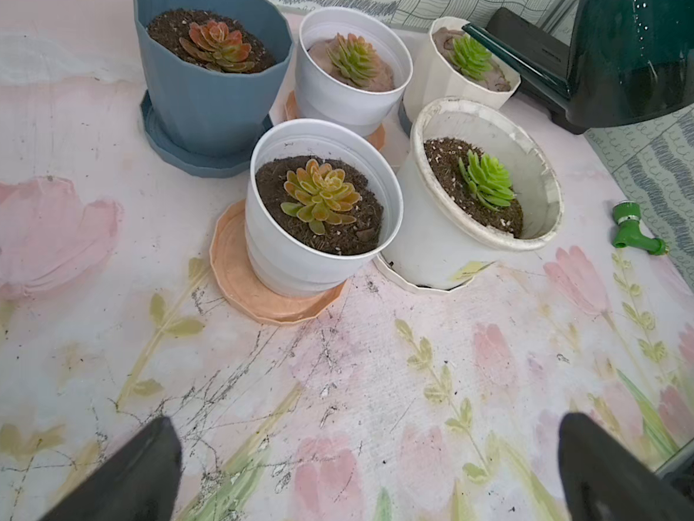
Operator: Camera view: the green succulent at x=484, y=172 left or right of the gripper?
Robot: right
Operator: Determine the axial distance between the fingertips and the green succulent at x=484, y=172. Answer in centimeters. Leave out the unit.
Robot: 30.9
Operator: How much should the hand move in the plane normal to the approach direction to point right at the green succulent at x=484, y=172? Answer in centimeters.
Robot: right: 11.6 / down: 5.7
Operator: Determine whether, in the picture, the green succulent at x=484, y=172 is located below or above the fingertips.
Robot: above
